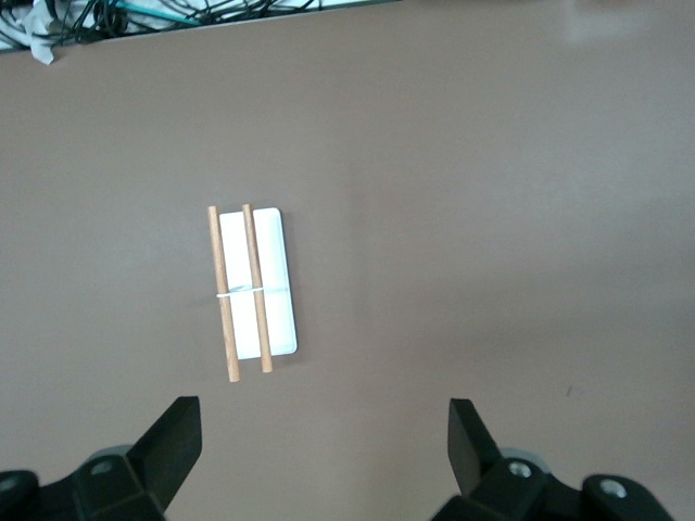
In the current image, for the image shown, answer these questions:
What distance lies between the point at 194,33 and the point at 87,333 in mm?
533

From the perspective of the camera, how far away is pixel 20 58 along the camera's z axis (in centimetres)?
69.1

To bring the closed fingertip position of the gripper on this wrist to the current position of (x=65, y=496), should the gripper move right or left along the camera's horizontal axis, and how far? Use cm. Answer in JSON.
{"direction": "left", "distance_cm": 5.9}

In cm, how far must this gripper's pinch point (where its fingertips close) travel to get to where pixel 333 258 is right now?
54.1

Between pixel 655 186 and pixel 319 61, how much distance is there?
59.9 centimetres

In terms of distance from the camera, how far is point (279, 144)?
2.282ft

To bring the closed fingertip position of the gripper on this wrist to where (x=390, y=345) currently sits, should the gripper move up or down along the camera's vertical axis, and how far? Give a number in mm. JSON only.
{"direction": "down", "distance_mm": 72}

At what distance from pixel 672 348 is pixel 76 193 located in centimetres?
103.7

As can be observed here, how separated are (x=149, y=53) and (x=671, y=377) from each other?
3.385 ft

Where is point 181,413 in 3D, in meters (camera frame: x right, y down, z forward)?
(-0.055, 0.048, 0.137)

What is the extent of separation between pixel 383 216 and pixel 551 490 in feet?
2.011

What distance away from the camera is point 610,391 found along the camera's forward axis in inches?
27.87

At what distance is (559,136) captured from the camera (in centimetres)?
69.7

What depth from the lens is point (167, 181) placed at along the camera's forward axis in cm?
69.7

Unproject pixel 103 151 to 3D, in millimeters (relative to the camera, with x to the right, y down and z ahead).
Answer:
(-412, -190, 695)

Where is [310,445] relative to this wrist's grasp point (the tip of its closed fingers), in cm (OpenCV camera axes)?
(-5.9, 24.2, 54.4)

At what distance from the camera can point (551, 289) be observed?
2.308ft

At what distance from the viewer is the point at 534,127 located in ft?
2.287

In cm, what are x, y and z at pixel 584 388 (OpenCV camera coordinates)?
(39.6, 20.8, 70.8)

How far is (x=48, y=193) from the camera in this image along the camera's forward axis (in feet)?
2.285

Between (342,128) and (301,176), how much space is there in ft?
0.343

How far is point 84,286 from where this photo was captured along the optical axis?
70.0 centimetres
